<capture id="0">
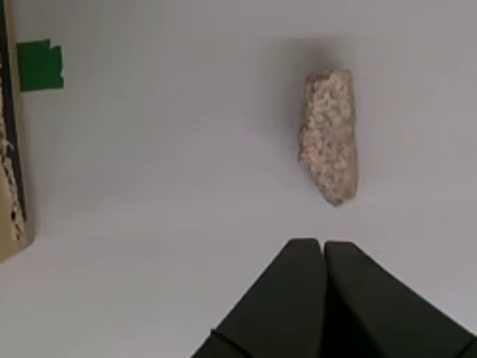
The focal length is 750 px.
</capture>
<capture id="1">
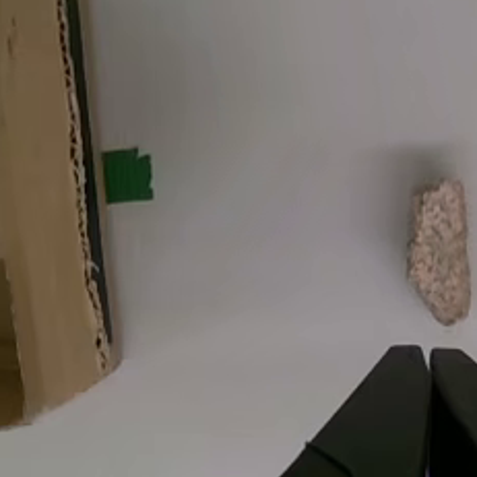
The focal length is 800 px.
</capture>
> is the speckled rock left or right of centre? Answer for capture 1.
Right
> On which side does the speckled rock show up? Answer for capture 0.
Right
